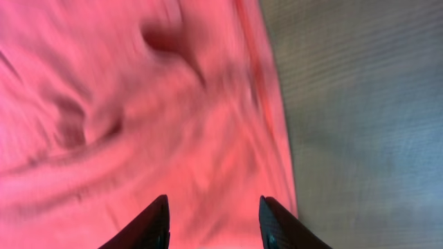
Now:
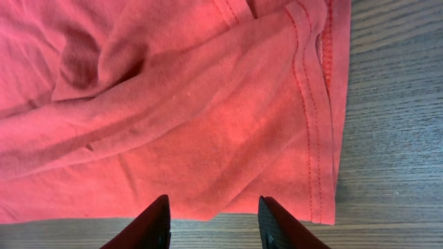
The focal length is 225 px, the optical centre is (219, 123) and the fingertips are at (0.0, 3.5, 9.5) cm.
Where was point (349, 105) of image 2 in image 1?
[293, 146]
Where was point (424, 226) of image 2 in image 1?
out of view
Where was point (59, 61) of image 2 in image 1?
[53, 124]
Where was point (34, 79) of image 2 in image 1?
[33, 140]
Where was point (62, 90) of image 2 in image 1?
[56, 148]
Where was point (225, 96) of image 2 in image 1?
[188, 148]
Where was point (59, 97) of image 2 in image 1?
[53, 154]
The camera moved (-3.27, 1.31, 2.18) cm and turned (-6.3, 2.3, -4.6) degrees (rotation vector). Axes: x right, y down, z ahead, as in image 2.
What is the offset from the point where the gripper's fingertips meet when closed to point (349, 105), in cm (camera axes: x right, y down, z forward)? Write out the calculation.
Match in image 1: (293, 146)
Lens distortion: small
Corrected for the turn = (293, 146) rotated by (6.3, -2.3, 4.6) degrees = (282, 126)
Parallax in x = 282 - 349 = -67 px
Pixels from centre = 282 - 219 = 63 px
Depth = (focal length * move right - pixels from centre * move ahead) / parallax = (225 * (-3.27) - 63 * 2.18) / (-67) = (-735.75 - 137.34) / (-67) = -873.09 / (-67) = 13.0 cm
Right of the camera = (x - centre x) * depth / focal length = (349 - 219) * 13.0 / 225 = 7.5 cm
Down from the camera = (y - centre y) * depth / focal length = (105 - 123) * 13.0 / 225 = -1.0 cm
Offset = (right, down, depth) - fingertips = (7.5, -1.0, 13.0) - (0.0, 3.5, 9.5) = (7.5, -4.5, 3.5) cm
Between the fingers? no
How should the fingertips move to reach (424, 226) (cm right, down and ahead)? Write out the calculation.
Match in image 1: out of view, so can't triangulate
Estimated depth ~ 14.8 cm
Right of the camera = (x - centre x) * depth / focal length = (424 - 219) * 14.8 / 225 = 13.5 cm
Down from the camera = (y - centre y) * depth / focal length = (226 - 123) * 14.8 / 225 = 6.8 cm
Offset = (right, down, depth) - fingertips = (13.5, 6.8, 14.8) - (0.0, 3.5, 9.5) = (13.5, 3.3, 5.3) cm
Between the fingers? no
